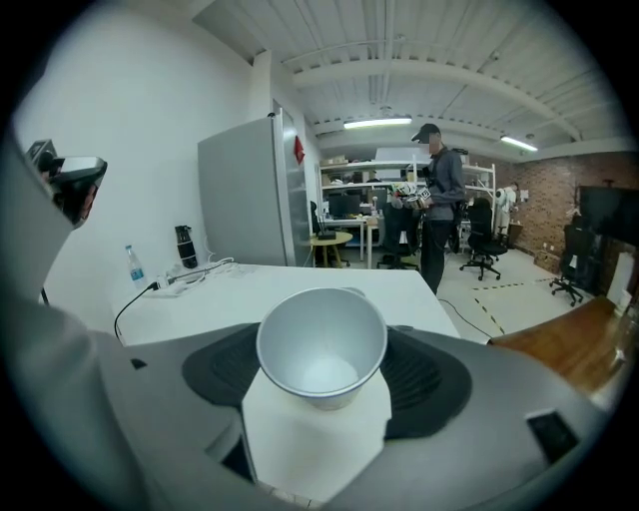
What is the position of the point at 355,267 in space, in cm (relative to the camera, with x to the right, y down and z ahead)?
(60.8, 26.0, 244.4)

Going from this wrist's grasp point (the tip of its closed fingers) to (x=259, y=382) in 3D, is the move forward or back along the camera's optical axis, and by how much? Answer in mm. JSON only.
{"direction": "forward", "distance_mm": 90}

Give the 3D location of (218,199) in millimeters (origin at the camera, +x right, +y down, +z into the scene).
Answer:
(-565, -298, 726)

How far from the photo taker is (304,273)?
60.0 cm

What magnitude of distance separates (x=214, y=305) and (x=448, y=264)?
3173mm

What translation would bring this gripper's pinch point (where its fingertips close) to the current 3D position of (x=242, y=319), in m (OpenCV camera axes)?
(-0.192, 0.122, 0.239)

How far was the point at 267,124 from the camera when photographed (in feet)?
1.929

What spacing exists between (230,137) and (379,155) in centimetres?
381.7

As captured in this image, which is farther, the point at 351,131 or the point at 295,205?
the point at 351,131

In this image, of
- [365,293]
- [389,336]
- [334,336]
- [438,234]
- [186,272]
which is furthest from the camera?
[438,234]

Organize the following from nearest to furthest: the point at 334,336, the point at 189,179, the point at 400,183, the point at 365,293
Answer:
the point at 334,336 → the point at 365,293 → the point at 189,179 → the point at 400,183

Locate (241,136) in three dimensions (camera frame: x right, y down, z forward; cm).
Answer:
(-40.3, -60.1, 61.4)

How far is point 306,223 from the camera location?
1.071 m

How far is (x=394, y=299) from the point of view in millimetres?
388

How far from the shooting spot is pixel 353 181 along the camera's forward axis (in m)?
3.316

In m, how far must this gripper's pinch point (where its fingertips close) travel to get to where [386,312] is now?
0.311

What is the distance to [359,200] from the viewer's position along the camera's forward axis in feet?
9.281

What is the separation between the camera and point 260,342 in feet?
0.243

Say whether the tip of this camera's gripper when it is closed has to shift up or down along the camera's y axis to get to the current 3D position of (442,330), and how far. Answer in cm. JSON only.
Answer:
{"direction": "down", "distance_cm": 12.0}

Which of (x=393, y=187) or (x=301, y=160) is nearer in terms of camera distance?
(x=301, y=160)

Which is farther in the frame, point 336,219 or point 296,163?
point 336,219

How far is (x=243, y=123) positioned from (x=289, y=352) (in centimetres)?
172.7

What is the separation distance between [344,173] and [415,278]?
350.6 cm

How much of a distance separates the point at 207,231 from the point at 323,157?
12.472 ft

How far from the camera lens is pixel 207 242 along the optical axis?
0.816 meters

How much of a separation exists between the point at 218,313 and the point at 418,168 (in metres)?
3.810

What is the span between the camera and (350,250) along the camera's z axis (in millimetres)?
3320
